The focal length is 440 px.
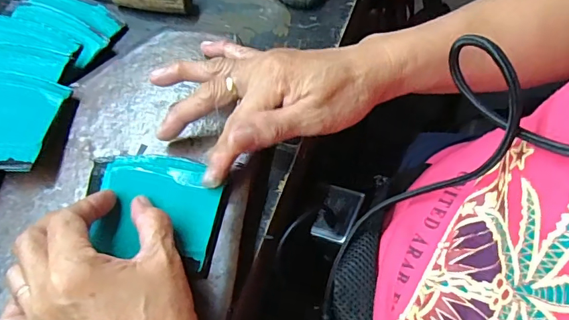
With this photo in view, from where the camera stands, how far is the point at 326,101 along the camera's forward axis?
0.926ft

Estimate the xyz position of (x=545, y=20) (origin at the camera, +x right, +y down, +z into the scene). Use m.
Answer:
(0.183, -0.098, 0.306)

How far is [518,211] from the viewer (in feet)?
0.669

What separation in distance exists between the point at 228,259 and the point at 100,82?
0.179 metres

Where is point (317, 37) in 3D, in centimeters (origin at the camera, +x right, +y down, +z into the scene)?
(2.9, -10.8, 39.4)

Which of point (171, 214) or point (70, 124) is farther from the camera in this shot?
point (70, 124)

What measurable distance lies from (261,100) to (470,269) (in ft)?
0.524

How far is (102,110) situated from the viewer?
35.1 centimetres

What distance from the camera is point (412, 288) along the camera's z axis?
26.5 centimetres

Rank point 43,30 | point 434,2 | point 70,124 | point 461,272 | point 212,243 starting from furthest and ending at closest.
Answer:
point 434,2
point 43,30
point 70,124
point 212,243
point 461,272

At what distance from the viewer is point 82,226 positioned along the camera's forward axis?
0.861 ft

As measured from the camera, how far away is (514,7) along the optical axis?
0.311 meters

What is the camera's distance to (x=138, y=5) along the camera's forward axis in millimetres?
404

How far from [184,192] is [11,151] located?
11.9 centimetres

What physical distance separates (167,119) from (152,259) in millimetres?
102

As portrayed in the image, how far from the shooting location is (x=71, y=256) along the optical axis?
24.0 cm

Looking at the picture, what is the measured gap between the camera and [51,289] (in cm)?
23.2

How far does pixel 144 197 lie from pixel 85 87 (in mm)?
119

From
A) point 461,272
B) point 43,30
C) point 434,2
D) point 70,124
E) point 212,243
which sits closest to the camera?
point 461,272

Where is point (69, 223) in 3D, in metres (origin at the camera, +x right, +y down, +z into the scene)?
(-0.123, 0.036, 0.260)

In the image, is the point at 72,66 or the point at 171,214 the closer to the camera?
the point at 171,214

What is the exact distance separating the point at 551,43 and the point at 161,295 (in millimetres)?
309

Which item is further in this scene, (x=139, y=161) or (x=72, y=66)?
(x=72, y=66)
